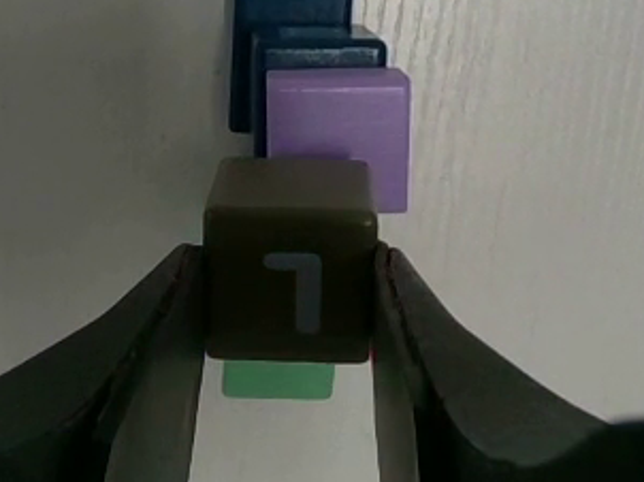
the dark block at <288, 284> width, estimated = 0.028m
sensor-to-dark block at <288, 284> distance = 0.143m
